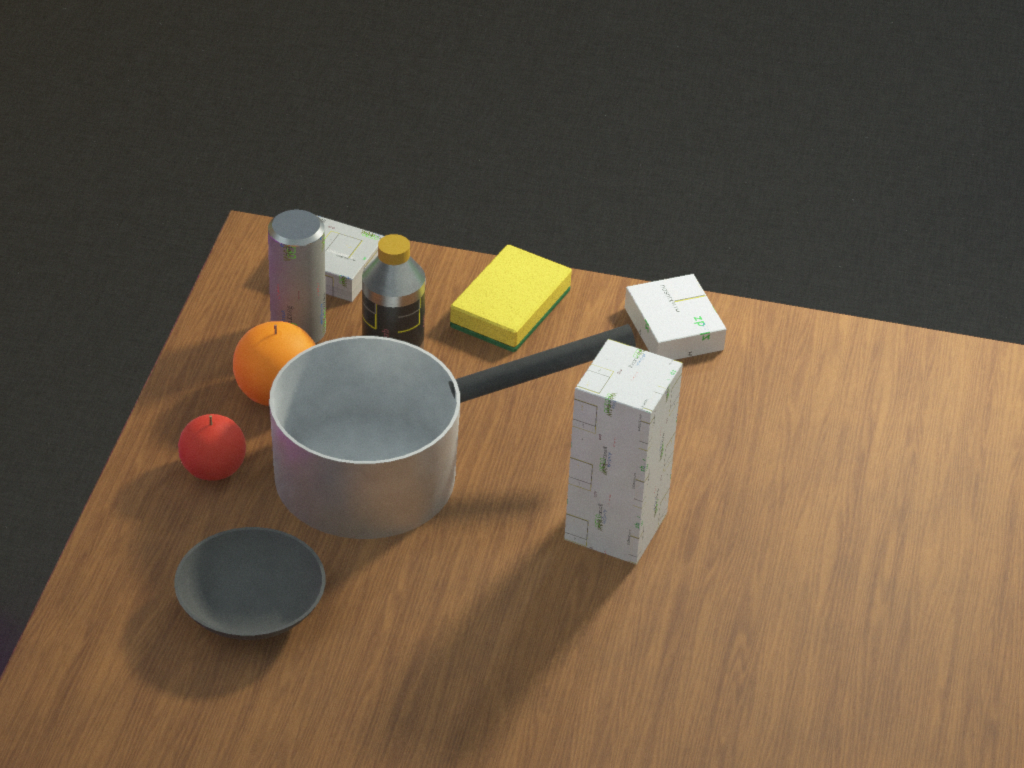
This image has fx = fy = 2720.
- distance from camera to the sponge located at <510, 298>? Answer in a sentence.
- The sponge located at <510, 298> appears at a camera distance of 8.7ft.
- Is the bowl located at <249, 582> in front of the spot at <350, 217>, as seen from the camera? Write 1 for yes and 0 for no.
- 1
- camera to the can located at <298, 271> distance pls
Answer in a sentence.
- Relative to the camera, the can located at <298, 271> sits at a depth of 8.4ft.
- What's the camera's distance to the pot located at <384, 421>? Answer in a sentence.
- Along the camera's viewing axis, the pot located at <384, 421> is 8.3ft out.
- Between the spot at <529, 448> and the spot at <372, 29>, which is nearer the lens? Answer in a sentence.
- From the camera's viewpoint, the closer of the spot at <372, 29> and the spot at <529, 448> is the spot at <529, 448>.
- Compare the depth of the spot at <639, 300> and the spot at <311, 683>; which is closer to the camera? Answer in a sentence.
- From the camera's viewpoint, the closer of the spot at <639, 300> and the spot at <311, 683> is the spot at <311, 683>.
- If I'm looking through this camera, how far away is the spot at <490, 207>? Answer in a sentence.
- The camera depth at the spot at <490, 207> is 12.7ft.
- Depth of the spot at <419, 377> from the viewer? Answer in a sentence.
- Along the camera's viewing axis, the spot at <419, 377> is 8.2ft out.
